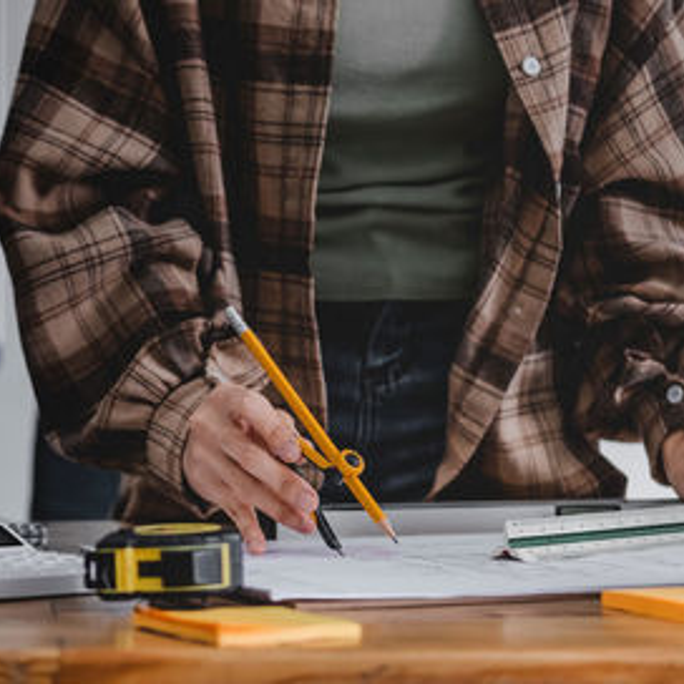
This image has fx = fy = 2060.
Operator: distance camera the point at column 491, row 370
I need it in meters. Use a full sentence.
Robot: The camera sees the point at column 491, row 370 at a depth of 1.51 m.
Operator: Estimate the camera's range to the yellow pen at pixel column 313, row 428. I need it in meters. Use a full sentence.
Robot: Looking through the camera, the yellow pen at pixel column 313, row 428 is about 1.21 m away.
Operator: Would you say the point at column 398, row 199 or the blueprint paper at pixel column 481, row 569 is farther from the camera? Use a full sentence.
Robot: Looking at the point at column 398, row 199 and the blueprint paper at pixel column 481, row 569, the one further back is the point at column 398, row 199.
